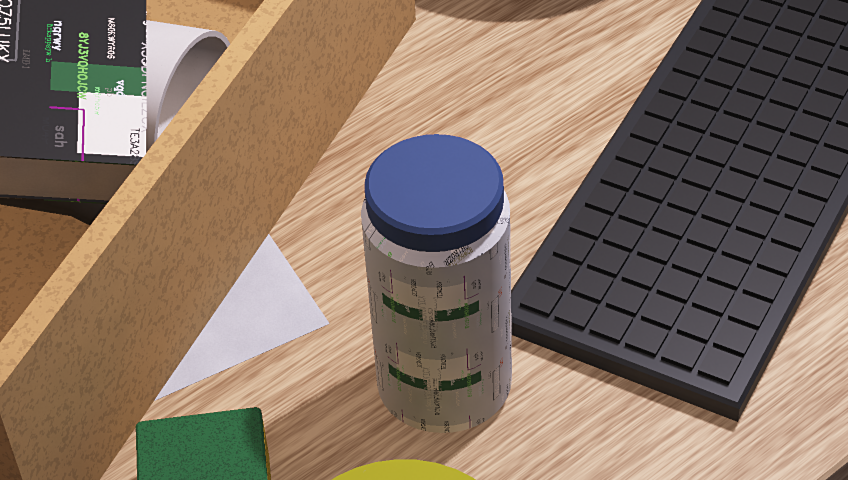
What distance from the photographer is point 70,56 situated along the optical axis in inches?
37.00

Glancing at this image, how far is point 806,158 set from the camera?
1007mm

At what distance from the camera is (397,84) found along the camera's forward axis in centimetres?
108.2

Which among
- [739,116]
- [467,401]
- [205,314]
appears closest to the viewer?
[467,401]

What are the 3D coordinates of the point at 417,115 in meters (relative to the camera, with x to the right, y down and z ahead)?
(-0.004, -0.069, 1.065)

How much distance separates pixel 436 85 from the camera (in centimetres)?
108.0

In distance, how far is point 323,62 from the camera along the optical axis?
1.010 metres

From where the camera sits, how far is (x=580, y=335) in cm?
93.6

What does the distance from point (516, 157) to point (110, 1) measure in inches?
9.20

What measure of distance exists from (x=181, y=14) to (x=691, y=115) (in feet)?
1.013

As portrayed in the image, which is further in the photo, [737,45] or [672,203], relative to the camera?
[737,45]

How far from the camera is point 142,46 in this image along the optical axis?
0.953m

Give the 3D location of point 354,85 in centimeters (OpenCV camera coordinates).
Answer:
(-3.8, -8.6, 106.0)

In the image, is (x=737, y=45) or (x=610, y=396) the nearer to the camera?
(x=610, y=396)

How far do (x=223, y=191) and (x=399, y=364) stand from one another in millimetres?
133

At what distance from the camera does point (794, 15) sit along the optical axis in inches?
42.61

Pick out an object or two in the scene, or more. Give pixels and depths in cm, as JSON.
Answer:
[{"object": "jar", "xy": [439, 281], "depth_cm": 82.9}]

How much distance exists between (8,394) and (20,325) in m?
0.032
